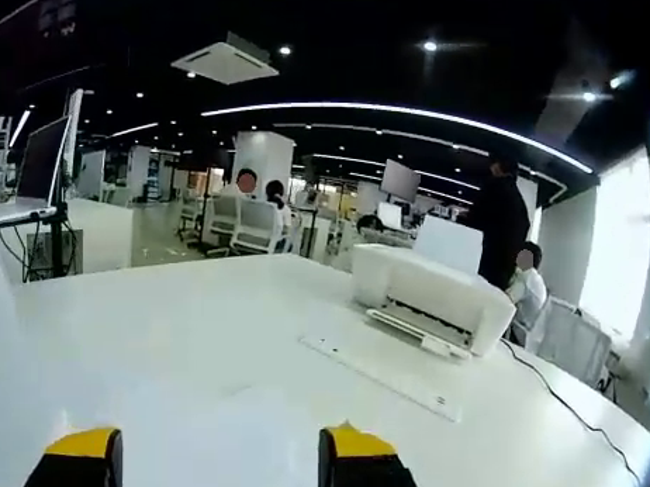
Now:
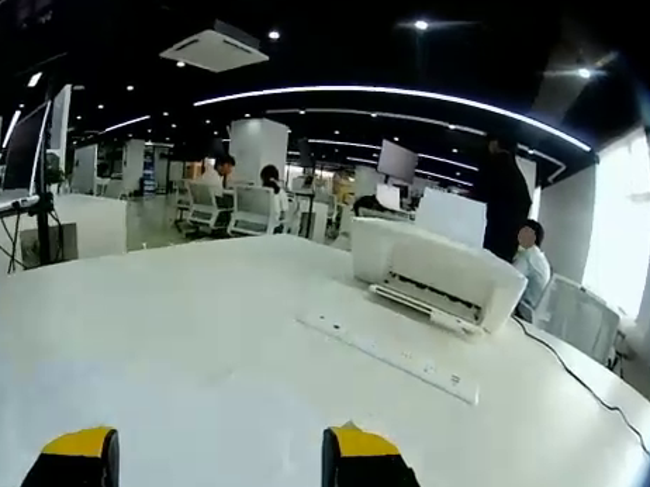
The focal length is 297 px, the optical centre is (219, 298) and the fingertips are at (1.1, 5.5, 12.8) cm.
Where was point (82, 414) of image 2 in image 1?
[93, 419]
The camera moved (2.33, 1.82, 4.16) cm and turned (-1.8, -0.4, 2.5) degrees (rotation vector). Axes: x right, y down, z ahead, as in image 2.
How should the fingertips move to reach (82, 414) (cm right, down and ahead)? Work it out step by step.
In image 1: (93, 419)
Lens distortion: too large to triangulate
Estimated depth ≈ 22.0 cm
Right of the camera ≈ -11.7 cm
Down from the camera ≈ 9.9 cm
From the fingertips = (right, down, depth) - fingertips = (-11.7, 9.9, 22.0) - (1.1, 5.5, 12.8) = (-12.8, 4.4, 9.2) cm
Between the fingers? no
